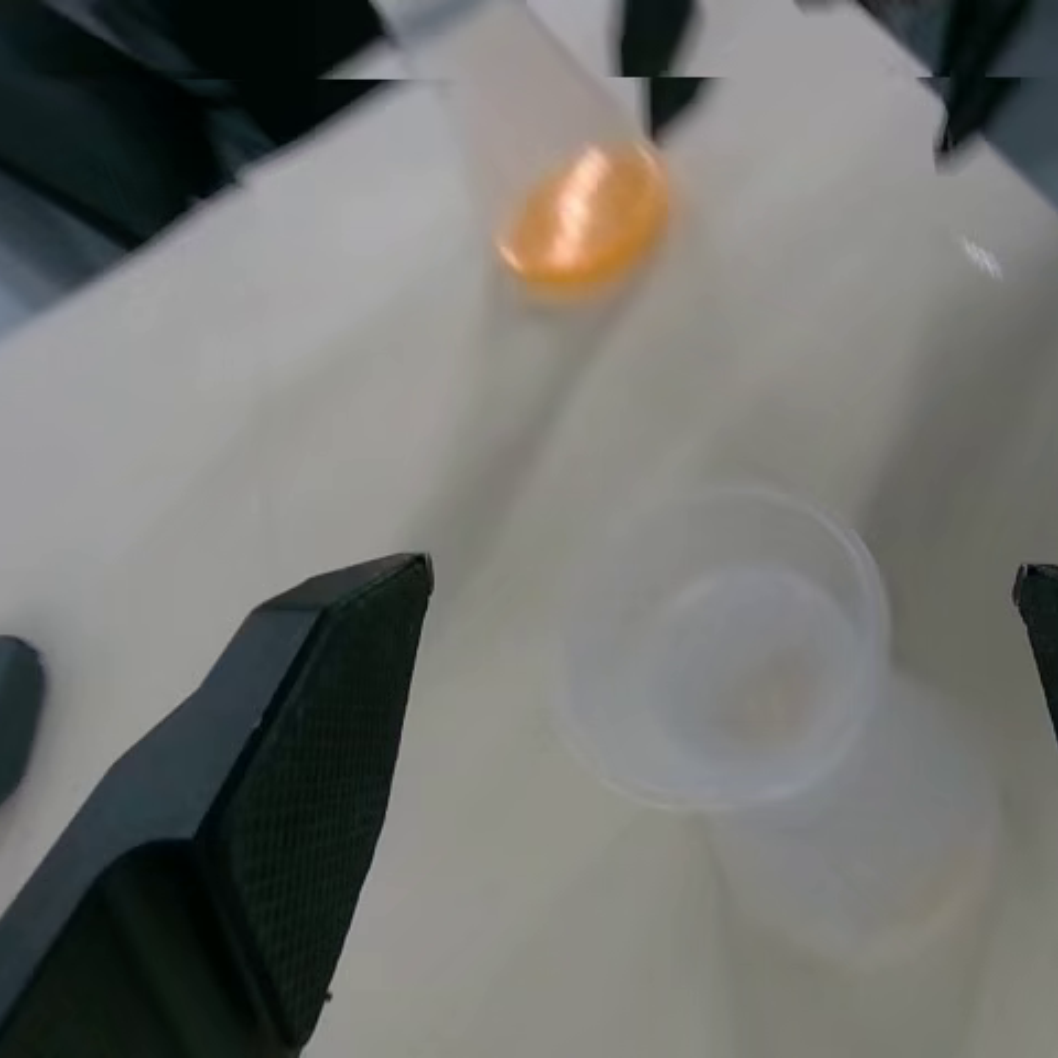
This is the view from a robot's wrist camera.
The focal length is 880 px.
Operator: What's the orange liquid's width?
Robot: Around 9.7 centimetres.
